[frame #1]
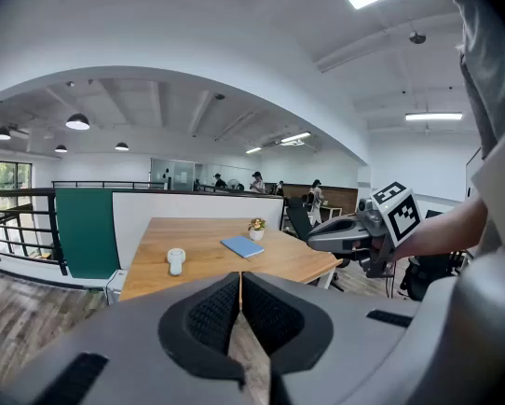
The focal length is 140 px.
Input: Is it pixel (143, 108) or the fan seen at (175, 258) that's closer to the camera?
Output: The fan seen at (175, 258).
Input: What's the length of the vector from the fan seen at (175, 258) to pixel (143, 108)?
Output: 5.76 m.
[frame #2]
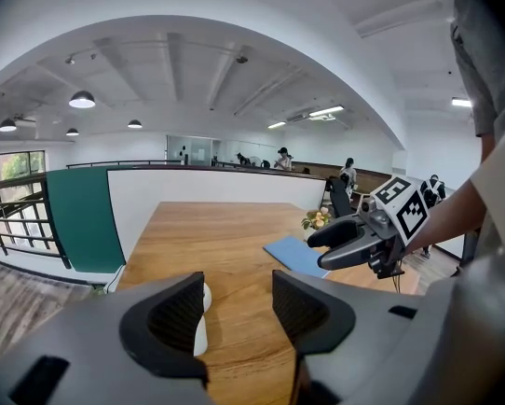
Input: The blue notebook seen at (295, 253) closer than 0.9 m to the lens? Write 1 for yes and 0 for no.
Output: 1
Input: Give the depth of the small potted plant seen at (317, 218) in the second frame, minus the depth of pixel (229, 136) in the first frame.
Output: -5.36 m.
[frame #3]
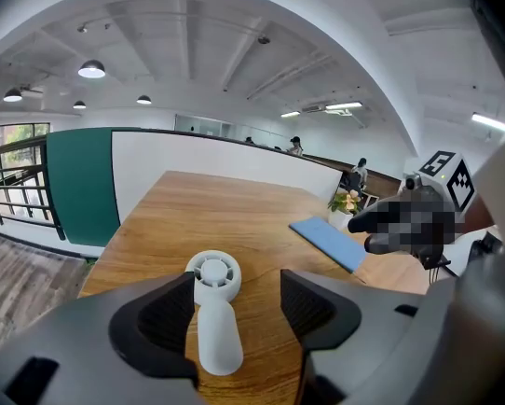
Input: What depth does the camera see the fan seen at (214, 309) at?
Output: 0.12 m.
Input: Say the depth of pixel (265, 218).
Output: 0.44 m.
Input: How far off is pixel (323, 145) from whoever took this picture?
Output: 5.36 m.
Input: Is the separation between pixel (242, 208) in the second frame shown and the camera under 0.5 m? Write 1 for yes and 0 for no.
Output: 0
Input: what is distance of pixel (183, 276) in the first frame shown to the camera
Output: 0.43 m.
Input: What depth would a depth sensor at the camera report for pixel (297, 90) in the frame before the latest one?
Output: 3.60 m.
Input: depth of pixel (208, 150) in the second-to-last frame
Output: 5.78 m.
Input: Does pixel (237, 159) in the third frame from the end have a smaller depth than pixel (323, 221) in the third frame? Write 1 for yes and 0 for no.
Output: 0
